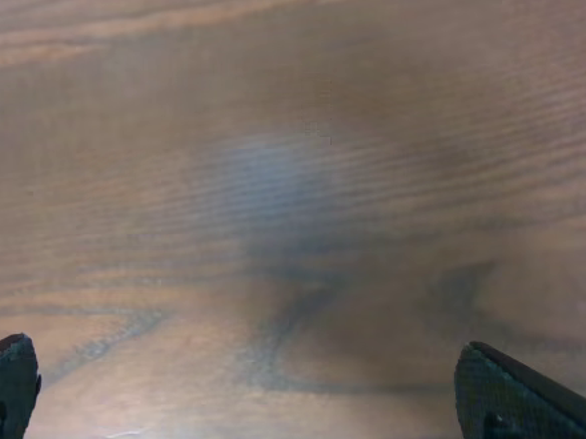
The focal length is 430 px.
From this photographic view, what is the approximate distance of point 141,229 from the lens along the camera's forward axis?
0.226 metres

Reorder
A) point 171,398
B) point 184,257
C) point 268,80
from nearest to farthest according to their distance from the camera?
point 171,398 < point 184,257 < point 268,80

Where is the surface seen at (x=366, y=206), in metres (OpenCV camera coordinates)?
(0.037, -0.007, 0.228)

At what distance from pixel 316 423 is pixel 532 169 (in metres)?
0.165

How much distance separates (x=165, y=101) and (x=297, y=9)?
0.103m

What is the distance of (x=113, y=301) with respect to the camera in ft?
0.700

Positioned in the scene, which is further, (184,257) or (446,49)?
(446,49)

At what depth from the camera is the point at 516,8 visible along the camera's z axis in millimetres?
268

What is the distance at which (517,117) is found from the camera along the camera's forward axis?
243 millimetres

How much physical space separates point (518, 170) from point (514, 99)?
43 mm

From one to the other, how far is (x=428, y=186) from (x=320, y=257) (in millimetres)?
67

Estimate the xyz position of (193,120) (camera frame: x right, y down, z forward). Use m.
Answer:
(-0.059, -0.058, 0.249)

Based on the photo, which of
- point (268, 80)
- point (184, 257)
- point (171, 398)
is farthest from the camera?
point (268, 80)

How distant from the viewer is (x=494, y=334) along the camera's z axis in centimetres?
20.6

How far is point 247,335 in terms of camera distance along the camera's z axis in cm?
20.7

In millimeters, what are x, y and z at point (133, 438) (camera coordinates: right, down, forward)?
(-73, 101, 192)

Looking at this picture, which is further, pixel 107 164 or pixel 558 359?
pixel 107 164

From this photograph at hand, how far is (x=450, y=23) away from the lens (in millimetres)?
267

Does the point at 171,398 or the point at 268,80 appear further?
the point at 268,80

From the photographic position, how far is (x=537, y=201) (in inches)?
8.93

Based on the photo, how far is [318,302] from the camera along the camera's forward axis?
21.2 centimetres

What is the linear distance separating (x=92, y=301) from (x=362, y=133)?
17.0 centimetres
